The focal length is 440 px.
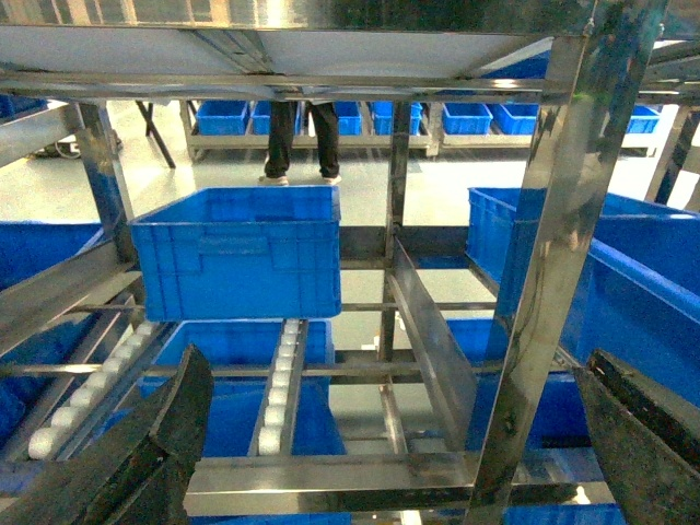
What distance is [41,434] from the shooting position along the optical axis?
467mm

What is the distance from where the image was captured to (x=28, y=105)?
828mm

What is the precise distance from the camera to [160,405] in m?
0.083

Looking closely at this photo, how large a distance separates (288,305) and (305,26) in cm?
53.0

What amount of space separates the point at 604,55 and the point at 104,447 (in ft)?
0.886

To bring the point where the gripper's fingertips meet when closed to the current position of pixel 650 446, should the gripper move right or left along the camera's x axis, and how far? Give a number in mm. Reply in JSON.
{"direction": "right", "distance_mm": 42}

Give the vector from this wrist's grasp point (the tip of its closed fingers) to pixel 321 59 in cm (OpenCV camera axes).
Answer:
(-3.8, -19.7, 26.1)

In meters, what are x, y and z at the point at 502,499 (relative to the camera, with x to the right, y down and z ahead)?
(0.140, 0.218, 0.424)

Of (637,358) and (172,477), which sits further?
(637,358)

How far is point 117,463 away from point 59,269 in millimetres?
920

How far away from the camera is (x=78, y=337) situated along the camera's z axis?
933mm

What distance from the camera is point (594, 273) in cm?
52.9

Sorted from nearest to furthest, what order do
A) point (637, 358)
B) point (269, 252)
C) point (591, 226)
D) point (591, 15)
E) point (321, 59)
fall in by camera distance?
point (591, 15) < point (591, 226) < point (321, 59) < point (637, 358) < point (269, 252)

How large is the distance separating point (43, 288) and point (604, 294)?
883 mm

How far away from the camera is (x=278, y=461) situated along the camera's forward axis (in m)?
0.437

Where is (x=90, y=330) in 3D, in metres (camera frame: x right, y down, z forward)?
(-0.574, 0.125, 0.952)

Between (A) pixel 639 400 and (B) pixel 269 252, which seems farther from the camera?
(B) pixel 269 252

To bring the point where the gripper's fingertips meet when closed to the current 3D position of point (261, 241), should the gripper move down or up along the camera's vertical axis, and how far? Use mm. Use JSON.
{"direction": "up", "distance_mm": 71}

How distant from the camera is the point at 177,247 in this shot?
0.662 meters

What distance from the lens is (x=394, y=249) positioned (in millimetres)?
1054

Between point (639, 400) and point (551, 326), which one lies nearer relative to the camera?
point (639, 400)

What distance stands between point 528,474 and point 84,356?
0.850 metres

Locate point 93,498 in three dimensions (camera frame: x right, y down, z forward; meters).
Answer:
(-0.040, 0.034, 0.067)

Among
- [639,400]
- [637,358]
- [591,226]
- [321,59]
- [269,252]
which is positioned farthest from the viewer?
[269,252]

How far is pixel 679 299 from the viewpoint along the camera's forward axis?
389 mm

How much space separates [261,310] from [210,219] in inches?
16.92

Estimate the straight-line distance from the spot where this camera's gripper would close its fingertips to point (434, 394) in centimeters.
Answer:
52.6
